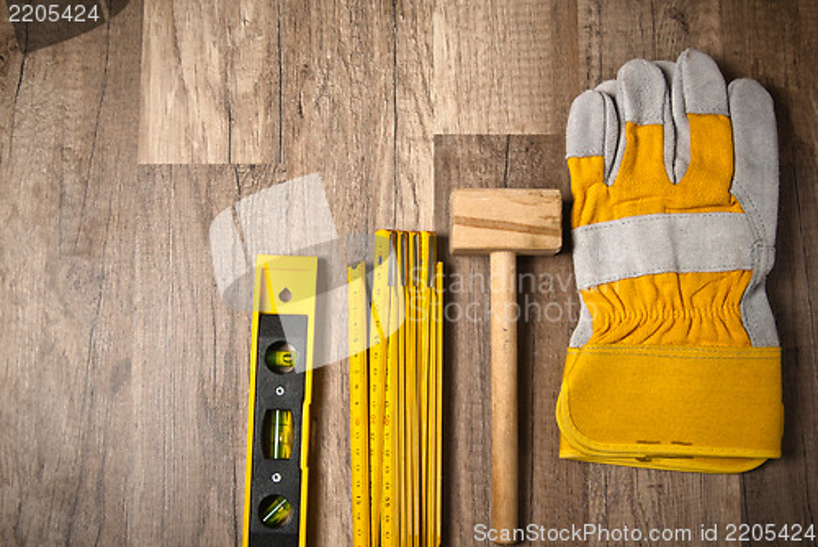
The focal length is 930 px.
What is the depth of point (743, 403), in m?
0.567
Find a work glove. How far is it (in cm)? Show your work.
Position in the image: (674, 272)
Edge pixels: (671, 469), (684, 53)
Apparent span = √((684 − 671)² + (469 − 53)²) = 416 px
Physical span ≈ 26.0 cm
Depth = focal length × physical span / apparent span = 930 × 26.0 / 416 = 58.1 cm
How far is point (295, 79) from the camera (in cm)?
62.1
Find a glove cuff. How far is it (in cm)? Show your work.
Position in the image: (673, 406)
Edge pixels: (557, 405), (782, 408)
Apparent span = √((782 − 557)² + (408 − 405)²) = 225 px
Physical span ≈ 13.9 cm
Depth = focal length × physical span / apparent span = 930 × 13.9 / 225 = 57.5 cm
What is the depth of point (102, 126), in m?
0.620
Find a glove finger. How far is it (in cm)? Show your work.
Position in the image: (755, 156)
Edge pixels: (746, 81), (764, 244)
Apparent span = √((764 − 746)² + (244 − 81)²) = 164 px
Physical span ≈ 10.4 cm
Depth = focal length × physical span / apparent span = 930 × 10.4 / 164 = 59.0 cm
